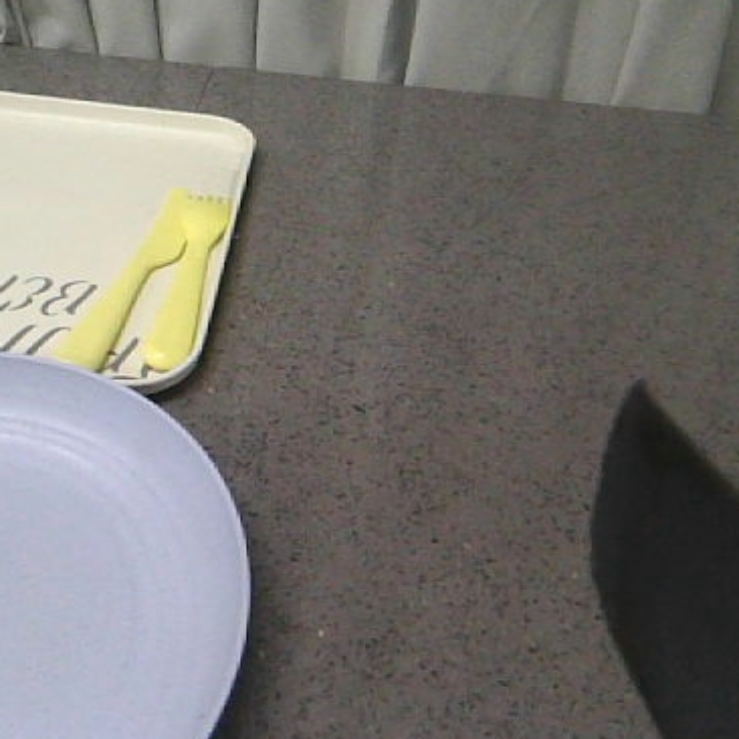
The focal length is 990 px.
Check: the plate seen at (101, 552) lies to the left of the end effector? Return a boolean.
true
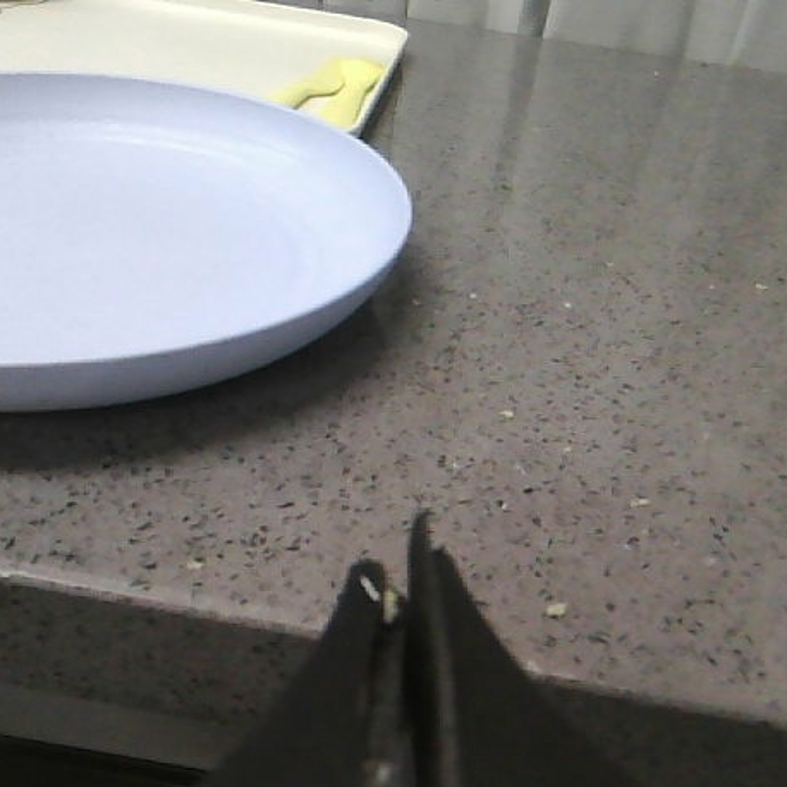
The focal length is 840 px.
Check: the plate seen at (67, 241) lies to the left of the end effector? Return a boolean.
true
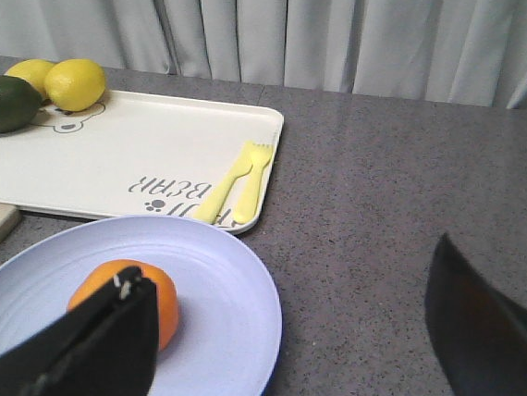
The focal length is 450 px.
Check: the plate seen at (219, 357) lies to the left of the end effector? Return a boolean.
true
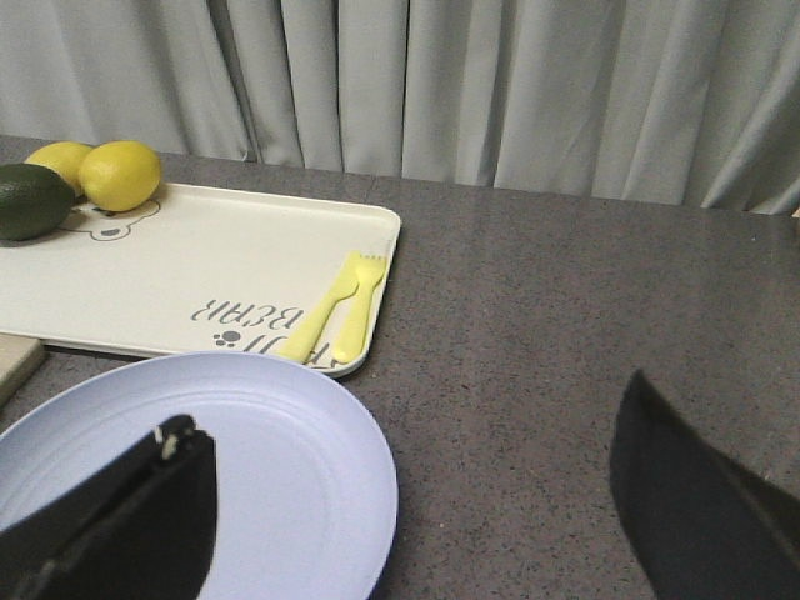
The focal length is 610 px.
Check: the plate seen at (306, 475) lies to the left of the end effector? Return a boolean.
true
